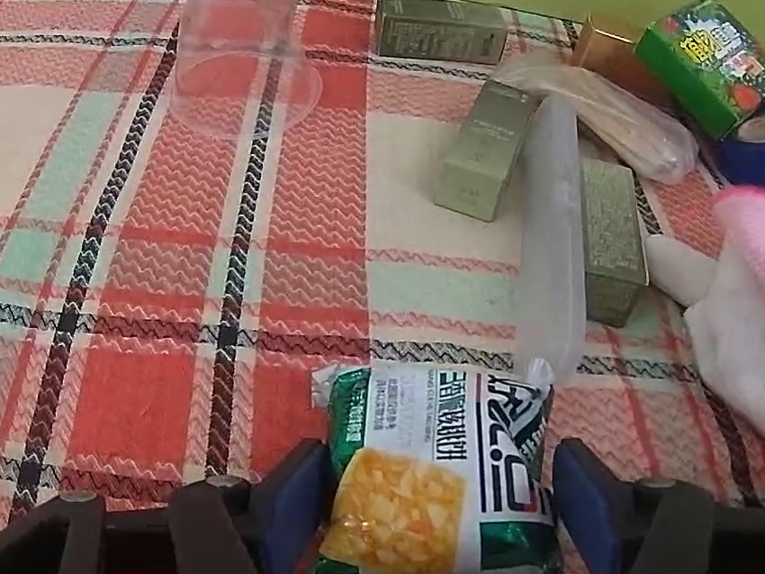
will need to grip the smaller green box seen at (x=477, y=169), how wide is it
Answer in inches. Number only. 0.9
